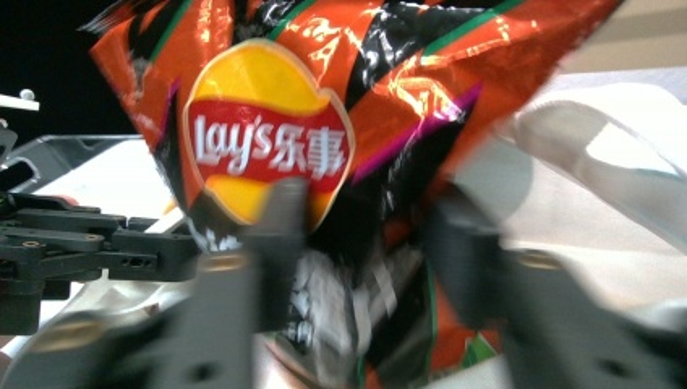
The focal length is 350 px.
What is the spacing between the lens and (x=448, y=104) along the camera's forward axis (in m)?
0.077

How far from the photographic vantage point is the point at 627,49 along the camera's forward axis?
45.64 inches

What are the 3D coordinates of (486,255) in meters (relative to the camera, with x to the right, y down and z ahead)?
(0.030, 0.013, 0.073)

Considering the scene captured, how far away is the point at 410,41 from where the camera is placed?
7.9 cm

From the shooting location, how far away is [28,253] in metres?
0.142

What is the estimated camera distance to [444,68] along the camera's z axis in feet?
0.250

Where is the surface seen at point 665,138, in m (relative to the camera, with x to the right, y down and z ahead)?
(0.271, -0.047, 0.294)

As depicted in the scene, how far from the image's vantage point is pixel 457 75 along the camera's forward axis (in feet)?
0.249

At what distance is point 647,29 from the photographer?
111.2cm

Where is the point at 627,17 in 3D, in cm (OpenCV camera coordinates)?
(90.4, -56.2, 111.0)

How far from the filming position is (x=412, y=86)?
0.078 metres

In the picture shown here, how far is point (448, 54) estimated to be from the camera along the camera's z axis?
76 millimetres
